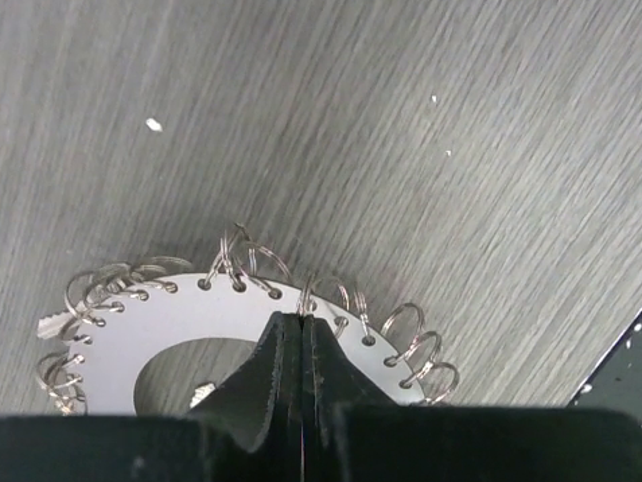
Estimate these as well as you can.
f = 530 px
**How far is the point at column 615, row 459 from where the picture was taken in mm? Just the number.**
32

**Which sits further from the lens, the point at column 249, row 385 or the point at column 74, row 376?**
point at column 74, row 376

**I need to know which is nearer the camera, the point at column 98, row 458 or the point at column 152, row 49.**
point at column 98, row 458

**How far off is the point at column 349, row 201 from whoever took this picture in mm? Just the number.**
190

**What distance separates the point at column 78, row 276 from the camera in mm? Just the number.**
203

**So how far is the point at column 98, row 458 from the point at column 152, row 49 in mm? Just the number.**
170

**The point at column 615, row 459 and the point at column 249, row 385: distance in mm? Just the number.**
65

